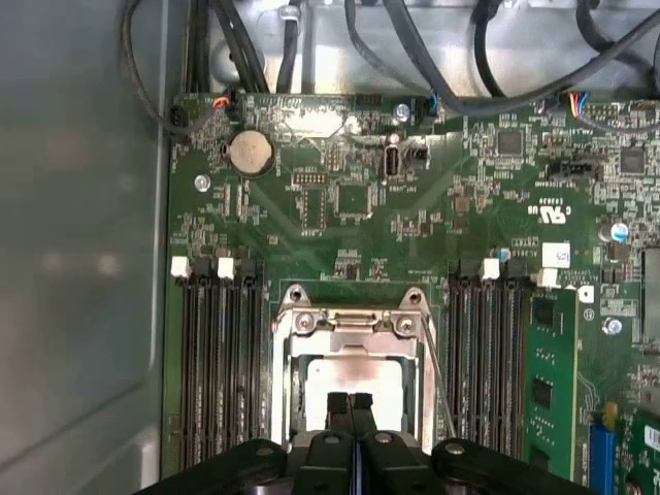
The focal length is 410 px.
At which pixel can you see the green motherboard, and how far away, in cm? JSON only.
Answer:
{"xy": [351, 206], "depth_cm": 19.4}

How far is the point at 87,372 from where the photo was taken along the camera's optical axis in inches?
5.46

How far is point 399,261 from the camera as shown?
0.633 ft

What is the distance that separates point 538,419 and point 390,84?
0.562 feet

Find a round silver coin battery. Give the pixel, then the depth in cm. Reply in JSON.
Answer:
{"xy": [250, 154], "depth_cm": 19.0}

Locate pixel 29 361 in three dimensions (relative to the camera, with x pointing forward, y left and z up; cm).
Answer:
(11.2, 8.3, -3.0)

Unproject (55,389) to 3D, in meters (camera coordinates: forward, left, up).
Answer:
(0.123, 0.083, -0.042)

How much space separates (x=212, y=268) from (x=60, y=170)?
74 millimetres

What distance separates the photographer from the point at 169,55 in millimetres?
195

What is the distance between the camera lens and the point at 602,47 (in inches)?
7.18

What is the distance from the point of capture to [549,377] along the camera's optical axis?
16.9 cm

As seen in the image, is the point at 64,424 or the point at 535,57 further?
the point at 535,57

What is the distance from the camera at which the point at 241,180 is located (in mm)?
195

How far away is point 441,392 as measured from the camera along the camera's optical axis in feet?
0.620

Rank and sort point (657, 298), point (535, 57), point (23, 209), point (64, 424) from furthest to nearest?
point (535, 57) → point (657, 298) → point (64, 424) → point (23, 209)

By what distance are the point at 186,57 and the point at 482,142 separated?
6.10 inches

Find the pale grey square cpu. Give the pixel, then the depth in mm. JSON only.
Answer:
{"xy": [351, 374], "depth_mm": 184}

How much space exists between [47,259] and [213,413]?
0.107 m

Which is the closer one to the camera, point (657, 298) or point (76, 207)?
point (76, 207)

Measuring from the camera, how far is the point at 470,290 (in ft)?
0.616
